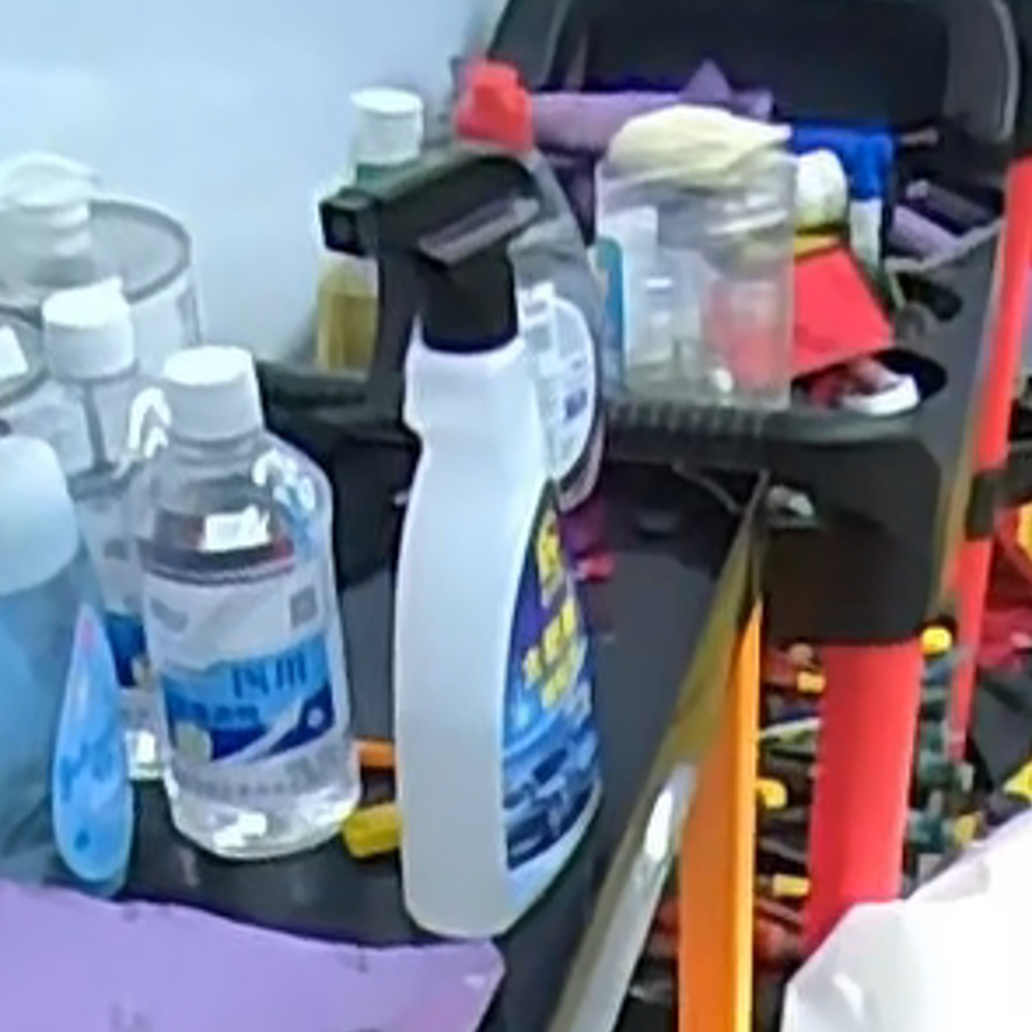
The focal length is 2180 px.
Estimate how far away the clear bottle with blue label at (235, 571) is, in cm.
75.9
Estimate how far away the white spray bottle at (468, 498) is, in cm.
70.0
